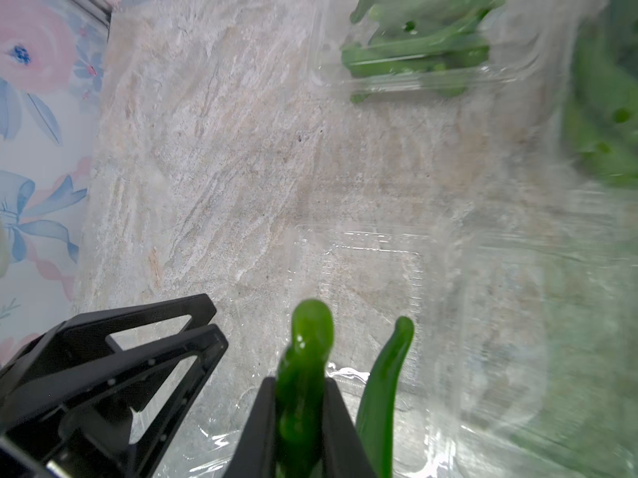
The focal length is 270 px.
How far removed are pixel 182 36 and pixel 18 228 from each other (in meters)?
0.403

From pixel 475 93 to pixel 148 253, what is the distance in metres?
0.442

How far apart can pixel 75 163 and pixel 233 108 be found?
37.9 cm

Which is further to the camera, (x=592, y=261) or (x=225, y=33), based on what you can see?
(x=225, y=33)

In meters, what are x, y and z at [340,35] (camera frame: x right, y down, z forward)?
(0.023, -0.212, 0.300)

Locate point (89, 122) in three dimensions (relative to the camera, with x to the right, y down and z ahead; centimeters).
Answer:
(-44.9, -21.3, 50.8)

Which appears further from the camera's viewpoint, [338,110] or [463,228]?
[338,110]

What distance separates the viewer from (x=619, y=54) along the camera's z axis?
0.187 meters

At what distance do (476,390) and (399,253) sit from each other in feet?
0.405

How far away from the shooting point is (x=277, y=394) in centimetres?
7.7

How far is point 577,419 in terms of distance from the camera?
206mm

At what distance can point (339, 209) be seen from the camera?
0.285 meters

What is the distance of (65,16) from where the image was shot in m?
0.462

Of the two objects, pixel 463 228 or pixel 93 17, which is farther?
pixel 93 17

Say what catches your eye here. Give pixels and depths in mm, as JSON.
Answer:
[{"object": "empty container", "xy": [375, 269], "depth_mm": 267}]

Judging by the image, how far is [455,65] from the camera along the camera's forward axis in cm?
22.8

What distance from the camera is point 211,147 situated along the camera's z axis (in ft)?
1.174

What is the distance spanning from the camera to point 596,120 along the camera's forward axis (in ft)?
0.625
